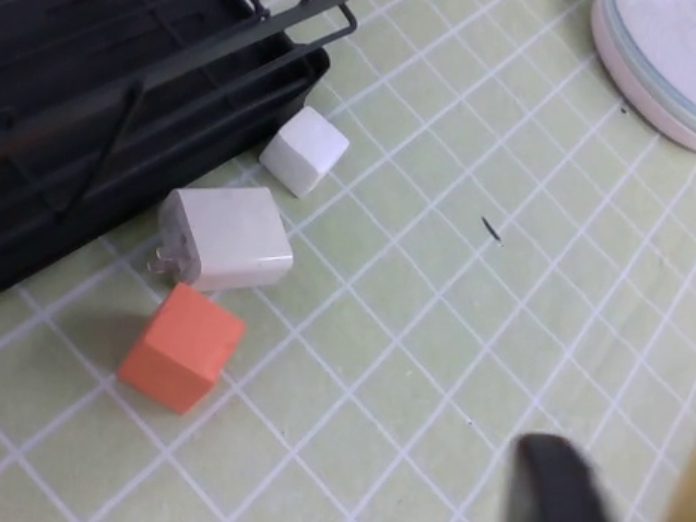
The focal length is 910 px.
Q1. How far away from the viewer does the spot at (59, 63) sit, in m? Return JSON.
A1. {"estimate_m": 0.446}

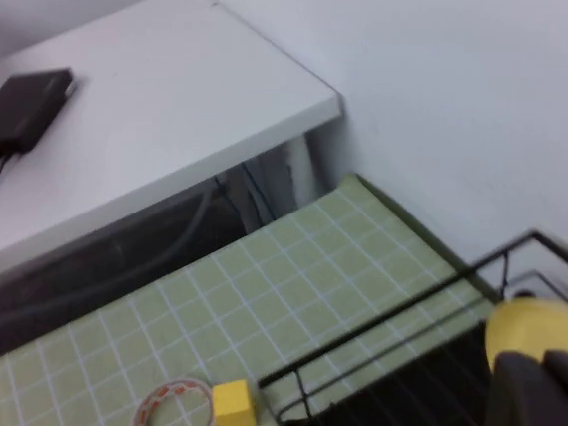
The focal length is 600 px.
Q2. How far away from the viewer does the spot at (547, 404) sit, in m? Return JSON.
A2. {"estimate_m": 0.092}

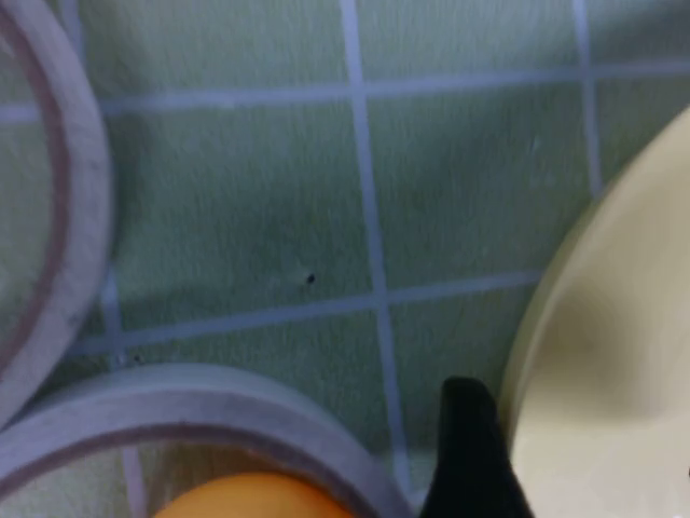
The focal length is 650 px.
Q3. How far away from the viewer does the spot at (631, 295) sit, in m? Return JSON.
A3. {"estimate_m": 0.137}

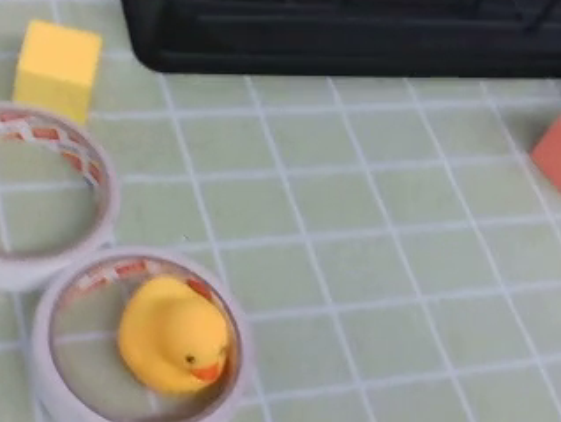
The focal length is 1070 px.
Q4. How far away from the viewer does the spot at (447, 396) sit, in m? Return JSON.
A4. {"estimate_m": 0.490}

